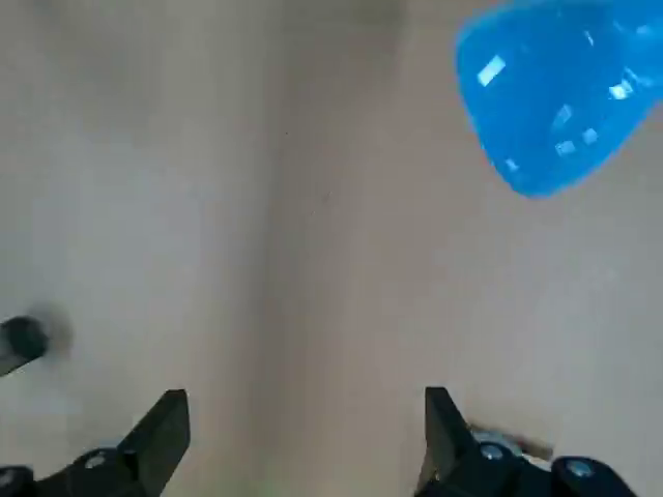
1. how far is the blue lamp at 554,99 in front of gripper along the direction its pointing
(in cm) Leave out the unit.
5.3
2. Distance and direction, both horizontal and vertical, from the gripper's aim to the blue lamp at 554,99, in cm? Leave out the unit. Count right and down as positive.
(11.6, -12.3)
